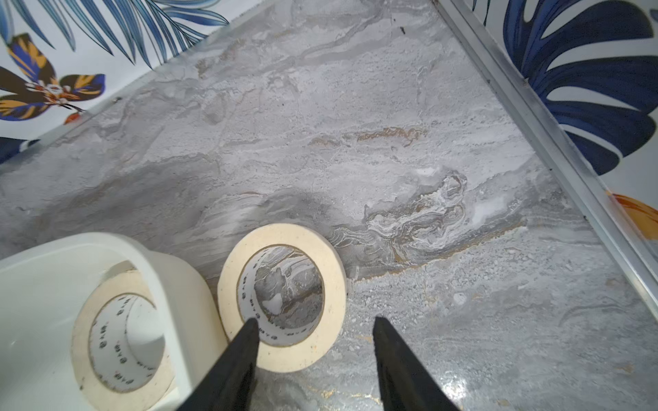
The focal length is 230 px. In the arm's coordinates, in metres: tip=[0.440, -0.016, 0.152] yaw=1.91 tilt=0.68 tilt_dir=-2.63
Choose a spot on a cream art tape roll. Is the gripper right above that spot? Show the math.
Cream art tape roll: pixel (286, 357)
Spot straight below the gripper: (335, 292)
Offset right in the image: about -0.041 m
Offset up in the image: about -0.049 m
Image right, in the arm's axes = (cos(yaw), sin(yaw)) = (cos(1.91), sin(1.91)) = (-0.333, 0.943)
Image up, in the arm's axes = (-sin(yaw), cos(yaw)) = (-0.943, -0.333)
Move = offset right * image right + offset up * image up = -0.041 * (-0.333, 0.943) + (-0.049) * (-0.943, -0.333) = (0.060, -0.022) m
Target = tip + move = (0.440, -0.016) + (0.060, -0.022) = (0.500, -0.038) m
Distance to move = sqrt(0.060^2 + (-0.022)^2) = 0.064 m
Lined up (within 0.02 m)? 0.064 >= 0.02, so no
